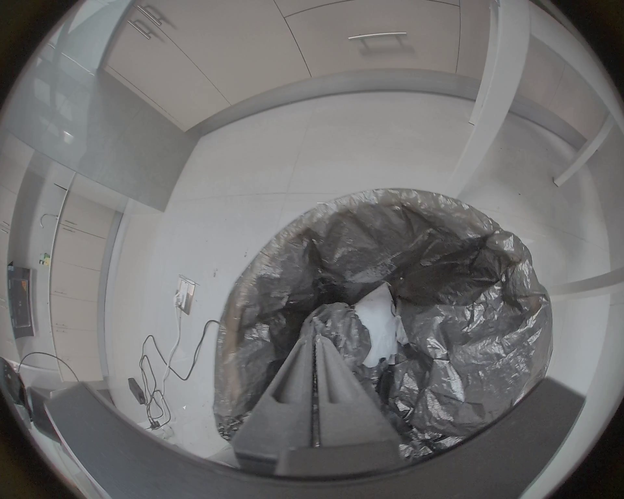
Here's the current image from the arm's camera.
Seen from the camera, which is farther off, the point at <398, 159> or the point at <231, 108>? The point at <231, 108>.
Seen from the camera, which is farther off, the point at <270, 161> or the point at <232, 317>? The point at <270, 161>.
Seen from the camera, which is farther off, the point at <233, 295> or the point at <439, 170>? The point at <439, 170>.
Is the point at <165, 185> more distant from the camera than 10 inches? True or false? True.
